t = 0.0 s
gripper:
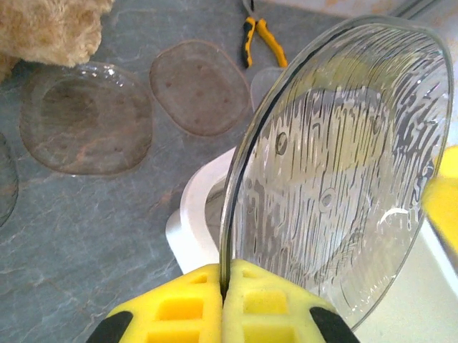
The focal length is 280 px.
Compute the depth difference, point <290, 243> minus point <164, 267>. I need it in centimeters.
-21.6 centimeters
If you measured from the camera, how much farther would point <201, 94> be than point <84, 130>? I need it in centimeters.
8.1 centimeters
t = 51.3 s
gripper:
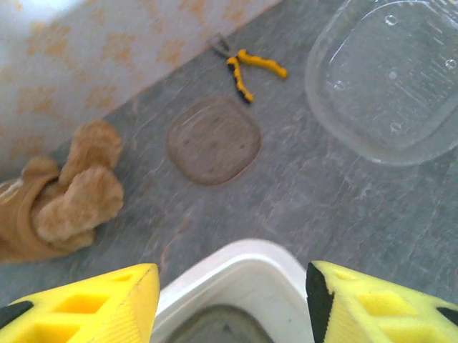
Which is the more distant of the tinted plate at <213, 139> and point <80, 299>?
The tinted plate at <213, 139>
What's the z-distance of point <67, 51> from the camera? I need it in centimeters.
38.3 centimeters
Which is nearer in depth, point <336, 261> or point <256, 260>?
Point <256, 260>
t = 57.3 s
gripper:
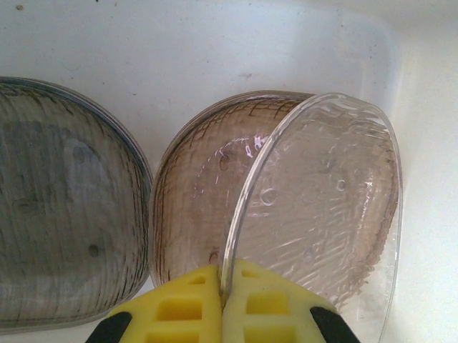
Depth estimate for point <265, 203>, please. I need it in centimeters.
13.0 centimeters
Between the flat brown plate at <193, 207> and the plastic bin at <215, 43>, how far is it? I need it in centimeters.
8.9 centimeters
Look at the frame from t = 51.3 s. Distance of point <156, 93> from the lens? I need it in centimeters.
50.5 centimeters
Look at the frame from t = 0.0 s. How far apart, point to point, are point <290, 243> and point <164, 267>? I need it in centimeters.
25.4 centimeters
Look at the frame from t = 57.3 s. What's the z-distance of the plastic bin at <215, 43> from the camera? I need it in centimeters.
14.9 centimeters
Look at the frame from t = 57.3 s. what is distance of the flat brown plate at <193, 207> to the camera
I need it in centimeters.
15.6 centimeters
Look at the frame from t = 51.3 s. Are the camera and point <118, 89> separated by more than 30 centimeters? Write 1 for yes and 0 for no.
1
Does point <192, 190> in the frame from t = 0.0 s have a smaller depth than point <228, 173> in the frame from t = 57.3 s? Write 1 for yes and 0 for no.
0
